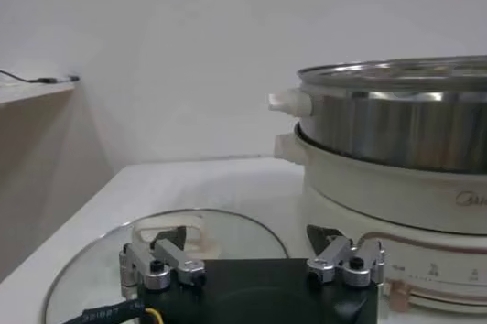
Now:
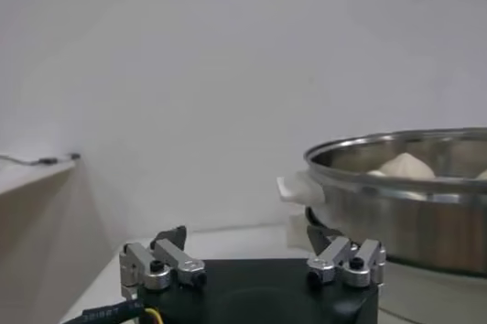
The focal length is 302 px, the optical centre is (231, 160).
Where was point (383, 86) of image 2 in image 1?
[394, 18]
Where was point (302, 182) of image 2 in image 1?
[292, 95]
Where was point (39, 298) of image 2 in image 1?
[45, 216]
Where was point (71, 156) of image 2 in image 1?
[71, 78]
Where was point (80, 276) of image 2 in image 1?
[82, 197]
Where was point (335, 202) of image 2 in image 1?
[322, 112]
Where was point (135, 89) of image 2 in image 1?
[135, 9]
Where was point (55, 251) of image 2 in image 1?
[58, 172]
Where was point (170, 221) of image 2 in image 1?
[169, 148]
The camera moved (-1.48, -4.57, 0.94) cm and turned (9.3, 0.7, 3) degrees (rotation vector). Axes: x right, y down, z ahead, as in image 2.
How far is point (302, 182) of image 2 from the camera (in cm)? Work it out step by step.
Same point in image 1: (292, 95)
Lens distortion: small
With the camera's turn undone = (292, 95) rotated by (-9.3, -0.7, -3) degrees = (285, 142)
Shift in y = 142 - 182 = -40 px
Pixels from centre = 142 - 160 = -18 px
Depth = (focal length · move down - pixels from centre · move ahead) / shift = (302 · (-4.57) - (-18) · 0.94) / (-40) = (-1380.14 - (-16.92)) / (-40) = -1363.22 / (-40) = 34.1 cm
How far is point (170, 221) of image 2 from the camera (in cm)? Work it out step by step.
Same point in image 1: (169, 148)
Lens distortion: small
With the camera's turn undone = (169, 148) rotated by (-9.3, -0.7, -3) degrees = (165, 201)
Shift in y = 201 - 221 = -20 px
Pixels from centre = 201 - 160 = 41 px
Depth = (focal length · move down - pixels from centre · move ahead) / shift = (302 · (-4.57) - 41 · 0.94) / (-20) = (-1380.14 - 38.54) / (-20) = -1418.68 / (-20) = 70.9 cm
